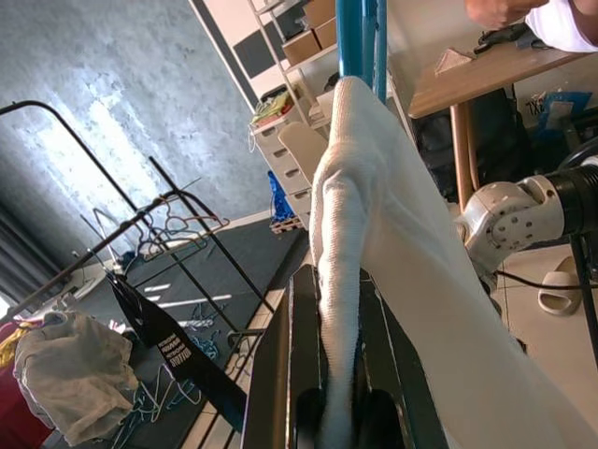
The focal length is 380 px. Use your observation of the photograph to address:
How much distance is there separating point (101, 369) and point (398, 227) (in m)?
1.080

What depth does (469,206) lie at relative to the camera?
16.31 inches

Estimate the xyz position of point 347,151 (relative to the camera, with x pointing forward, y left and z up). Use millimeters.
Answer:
(89, -10, 16)

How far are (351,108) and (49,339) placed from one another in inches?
42.68

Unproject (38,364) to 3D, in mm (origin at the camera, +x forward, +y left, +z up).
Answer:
(853, 599, -326)

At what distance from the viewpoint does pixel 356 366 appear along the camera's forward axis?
68mm

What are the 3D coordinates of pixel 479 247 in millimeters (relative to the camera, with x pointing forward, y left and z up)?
(389, -182, -27)

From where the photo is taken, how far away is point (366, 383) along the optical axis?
0.214ft

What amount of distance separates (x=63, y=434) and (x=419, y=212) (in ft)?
3.219

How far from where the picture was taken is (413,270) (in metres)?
0.117

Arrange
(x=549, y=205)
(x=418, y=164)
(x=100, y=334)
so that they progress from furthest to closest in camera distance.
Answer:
(x=100, y=334), (x=549, y=205), (x=418, y=164)

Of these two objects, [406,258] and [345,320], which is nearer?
[345,320]

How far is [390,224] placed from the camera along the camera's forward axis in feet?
0.414

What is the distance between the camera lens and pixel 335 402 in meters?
0.065

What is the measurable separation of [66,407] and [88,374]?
0.384 feet

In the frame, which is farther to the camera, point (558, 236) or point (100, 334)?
point (100, 334)

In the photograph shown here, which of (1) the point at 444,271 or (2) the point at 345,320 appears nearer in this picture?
(2) the point at 345,320

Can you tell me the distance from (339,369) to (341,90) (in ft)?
0.248

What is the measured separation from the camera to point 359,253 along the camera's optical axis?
7.9 cm

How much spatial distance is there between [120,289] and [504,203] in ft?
3.357

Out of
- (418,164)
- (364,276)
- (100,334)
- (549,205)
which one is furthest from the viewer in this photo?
(100,334)

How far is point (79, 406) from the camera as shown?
0.826 metres

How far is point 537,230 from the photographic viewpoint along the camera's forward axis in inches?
14.61
